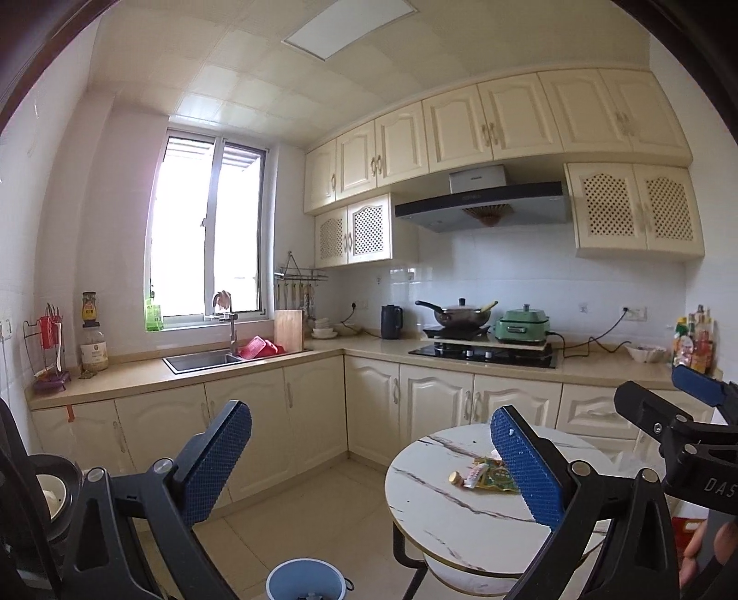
Taking depth into account, what's the distance between the table @ (443,513) and pixel (268,185)? (Unit: meters) A rough figure will do. Leave out the unit. Answer: 2.4
Which of the table @ (443,513) or pixel (532,342) is the shorter distance from the camera? Answer: table @ (443,513)
Depth to pixel (351,440), please. (Unit: meters) A rough figure will do. Leave out the unit. Answer: 1.8
distance camera pixel (268,185)
(Unit: meters) A rough figure will do. Leave out the unit. Answer: 2.1
Is pixel (219,147) at a shallower depth than pixel (205,410)? True or false? Answer: False
